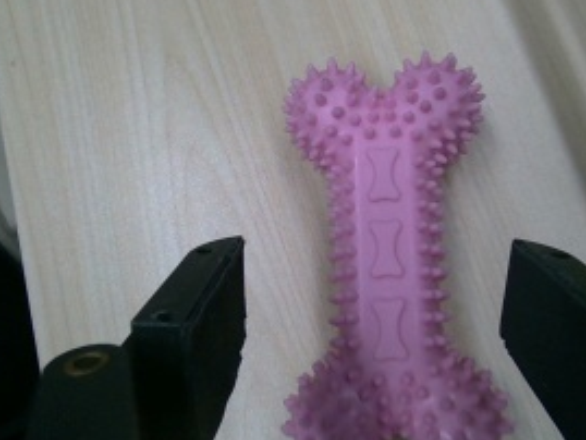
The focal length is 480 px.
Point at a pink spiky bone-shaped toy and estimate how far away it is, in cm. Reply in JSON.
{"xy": [395, 384], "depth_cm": 11.7}
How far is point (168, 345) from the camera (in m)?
0.068
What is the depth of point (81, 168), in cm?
16.9
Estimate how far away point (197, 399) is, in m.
0.070
